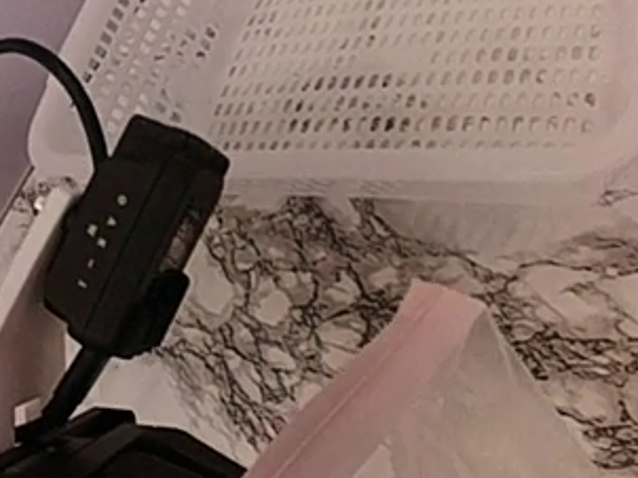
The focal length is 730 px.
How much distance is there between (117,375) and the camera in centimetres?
44.2

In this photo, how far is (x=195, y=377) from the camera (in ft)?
1.358

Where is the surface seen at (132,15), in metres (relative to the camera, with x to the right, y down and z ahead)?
(-0.125, -0.150, 0.464)

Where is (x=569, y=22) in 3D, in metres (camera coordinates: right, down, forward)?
(0.144, -0.126, 0.392)

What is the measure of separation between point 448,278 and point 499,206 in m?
0.046

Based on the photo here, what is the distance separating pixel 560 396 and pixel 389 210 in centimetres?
14.1

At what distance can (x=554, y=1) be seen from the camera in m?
0.403

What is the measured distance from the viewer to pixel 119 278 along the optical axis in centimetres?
15.4

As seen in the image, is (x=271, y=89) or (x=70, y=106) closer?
(x=70, y=106)

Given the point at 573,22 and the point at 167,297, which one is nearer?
the point at 167,297

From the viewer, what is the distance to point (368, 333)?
37.4cm

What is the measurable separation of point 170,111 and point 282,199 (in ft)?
0.368

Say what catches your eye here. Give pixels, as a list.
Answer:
- white mesh basket (393, 1)
- pink zip strip (326, 476)

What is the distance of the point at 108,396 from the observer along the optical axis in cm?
43.8

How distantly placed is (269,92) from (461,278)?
0.637 feet

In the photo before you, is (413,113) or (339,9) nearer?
(413,113)

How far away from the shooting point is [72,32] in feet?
1.435

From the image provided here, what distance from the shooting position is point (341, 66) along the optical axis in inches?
18.00
